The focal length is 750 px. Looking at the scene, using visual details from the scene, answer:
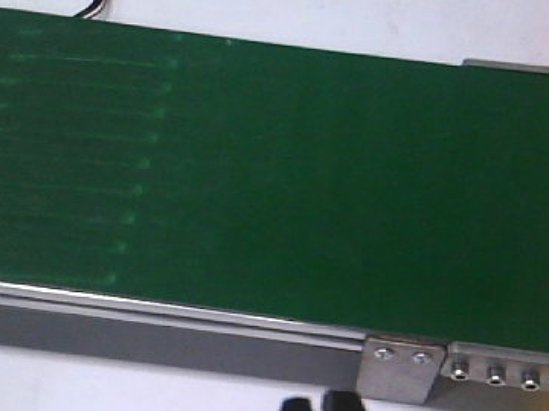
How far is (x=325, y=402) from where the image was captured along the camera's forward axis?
0.108 metres

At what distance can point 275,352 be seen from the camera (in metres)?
0.327

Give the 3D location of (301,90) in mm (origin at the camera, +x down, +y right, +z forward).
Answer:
(-56, 13, 367)

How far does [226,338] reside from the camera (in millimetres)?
317

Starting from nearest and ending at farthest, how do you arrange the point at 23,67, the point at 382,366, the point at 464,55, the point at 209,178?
the point at 382,366
the point at 209,178
the point at 23,67
the point at 464,55

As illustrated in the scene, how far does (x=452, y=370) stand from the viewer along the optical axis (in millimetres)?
300

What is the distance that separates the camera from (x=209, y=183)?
1.112 feet

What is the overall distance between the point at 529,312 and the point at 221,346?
0.132 meters

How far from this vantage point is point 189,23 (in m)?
0.492

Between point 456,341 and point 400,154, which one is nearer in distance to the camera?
point 456,341

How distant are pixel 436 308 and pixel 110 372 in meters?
0.164

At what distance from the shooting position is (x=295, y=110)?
0.361 m

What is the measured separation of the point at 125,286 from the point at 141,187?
49 millimetres

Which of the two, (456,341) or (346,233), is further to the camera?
(346,233)

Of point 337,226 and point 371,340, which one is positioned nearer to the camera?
point 371,340

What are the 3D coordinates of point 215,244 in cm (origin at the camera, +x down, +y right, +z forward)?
(1.7, -2.5, 32.2)

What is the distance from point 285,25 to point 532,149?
0.204 meters

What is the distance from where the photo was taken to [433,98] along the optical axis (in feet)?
1.194

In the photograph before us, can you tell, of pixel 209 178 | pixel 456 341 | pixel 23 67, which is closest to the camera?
pixel 456 341

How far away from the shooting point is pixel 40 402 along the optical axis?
1.178 ft

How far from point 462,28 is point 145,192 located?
257 mm

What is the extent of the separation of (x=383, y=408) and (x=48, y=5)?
33.5cm

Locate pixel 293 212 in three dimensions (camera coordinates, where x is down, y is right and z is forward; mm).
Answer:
(3, 8, 330)
